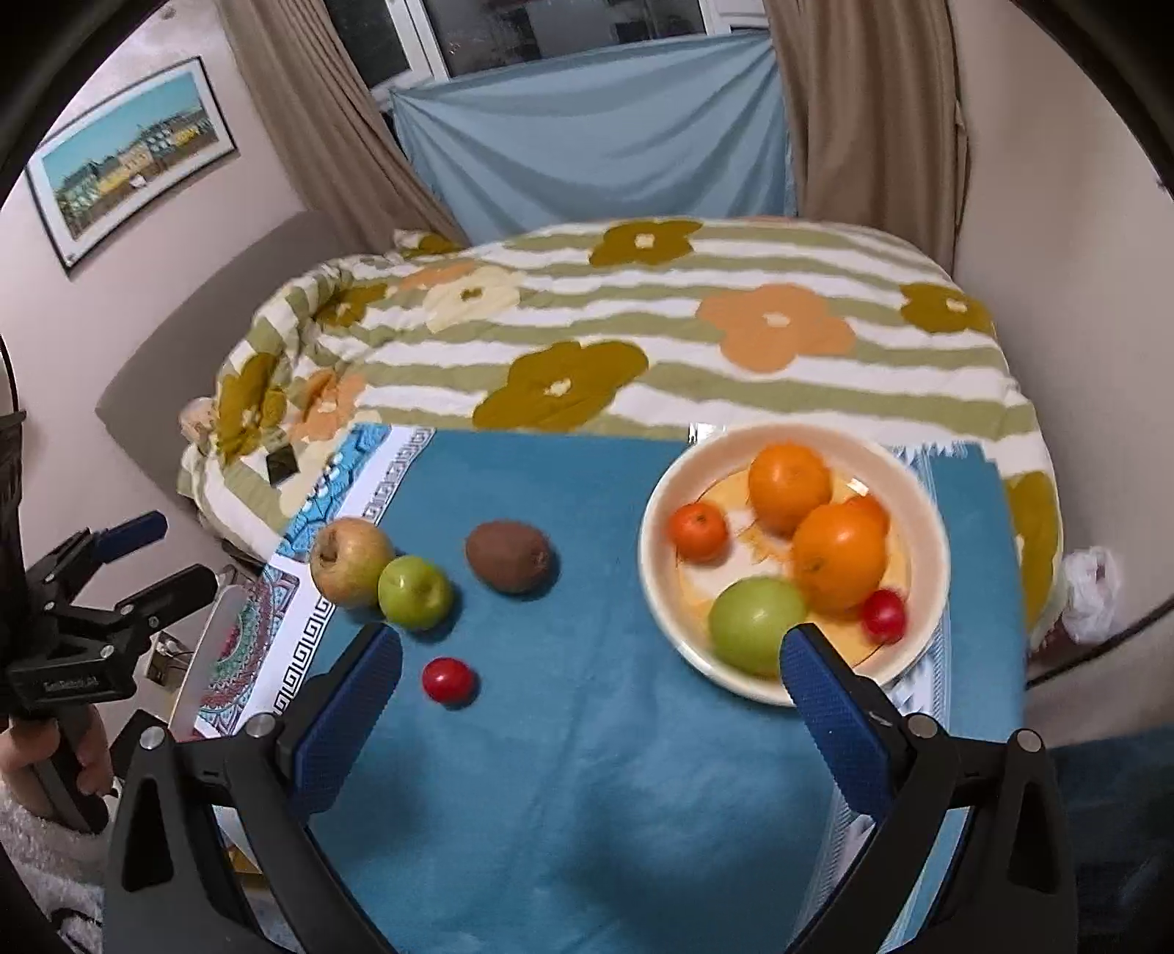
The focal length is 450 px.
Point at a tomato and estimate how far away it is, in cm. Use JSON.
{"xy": [698, 531], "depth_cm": 26.7}
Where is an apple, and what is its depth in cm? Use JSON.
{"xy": [352, 551], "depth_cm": 29.2}
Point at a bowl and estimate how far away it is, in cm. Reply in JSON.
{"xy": [719, 455], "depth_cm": 31.0}
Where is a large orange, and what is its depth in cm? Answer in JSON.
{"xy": [789, 478], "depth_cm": 25.7}
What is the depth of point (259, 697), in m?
0.296
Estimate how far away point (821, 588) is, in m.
0.220
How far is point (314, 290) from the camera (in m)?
0.966
